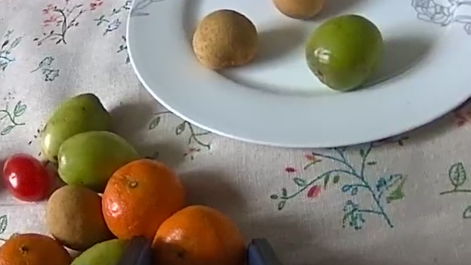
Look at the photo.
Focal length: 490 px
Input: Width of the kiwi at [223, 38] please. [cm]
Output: Approx. 3.0 cm
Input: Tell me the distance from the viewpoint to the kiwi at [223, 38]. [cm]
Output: Approx. 21.2 cm
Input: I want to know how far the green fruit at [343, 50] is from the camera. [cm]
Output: Approx. 18.5 cm
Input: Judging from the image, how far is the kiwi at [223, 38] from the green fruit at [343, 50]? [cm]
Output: Approx. 5.4 cm
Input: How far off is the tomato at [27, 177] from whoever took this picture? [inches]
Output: Approx. 8.5 in
